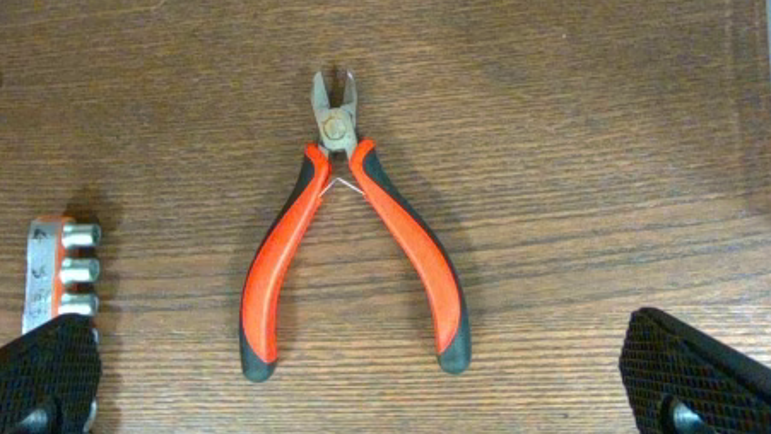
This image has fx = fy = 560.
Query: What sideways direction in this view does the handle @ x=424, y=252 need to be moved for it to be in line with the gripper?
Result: left
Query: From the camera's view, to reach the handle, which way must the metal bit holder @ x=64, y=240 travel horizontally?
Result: right
